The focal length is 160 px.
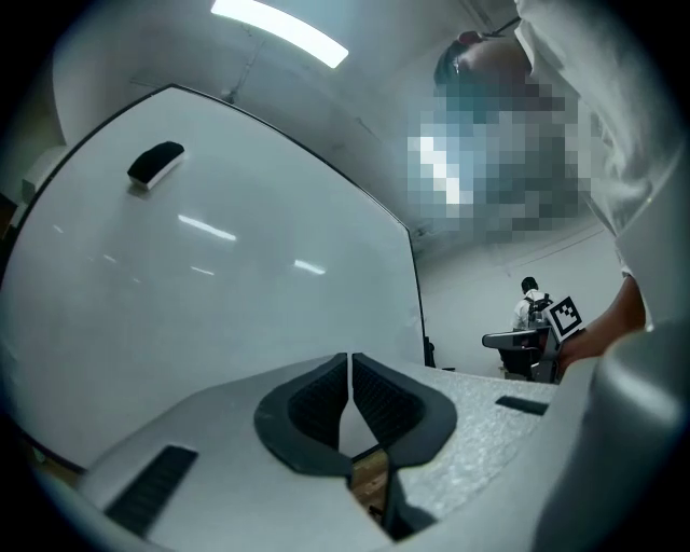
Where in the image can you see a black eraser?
(157,162)

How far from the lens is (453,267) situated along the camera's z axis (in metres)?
3.154

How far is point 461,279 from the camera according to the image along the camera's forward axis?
2.953m

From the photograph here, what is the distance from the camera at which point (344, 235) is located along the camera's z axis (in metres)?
0.492

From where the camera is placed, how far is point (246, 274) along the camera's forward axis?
10.57 inches

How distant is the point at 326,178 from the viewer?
514mm

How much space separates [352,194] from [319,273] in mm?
381

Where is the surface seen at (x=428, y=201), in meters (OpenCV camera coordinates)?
(1.476, -1.338, 2.645)

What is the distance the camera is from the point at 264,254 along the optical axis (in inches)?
11.94

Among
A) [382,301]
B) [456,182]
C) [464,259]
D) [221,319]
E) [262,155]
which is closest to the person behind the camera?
[221,319]

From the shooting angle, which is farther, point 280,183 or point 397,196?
point 397,196

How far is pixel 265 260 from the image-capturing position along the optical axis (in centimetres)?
30.2

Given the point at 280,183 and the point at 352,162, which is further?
the point at 352,162

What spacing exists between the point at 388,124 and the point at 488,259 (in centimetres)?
294.5

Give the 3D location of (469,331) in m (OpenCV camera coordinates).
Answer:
(2.294, 1.079, 2.552)

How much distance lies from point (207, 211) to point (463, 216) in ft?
11.671

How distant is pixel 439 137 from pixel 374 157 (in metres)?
0.976

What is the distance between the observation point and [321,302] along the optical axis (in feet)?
1.205
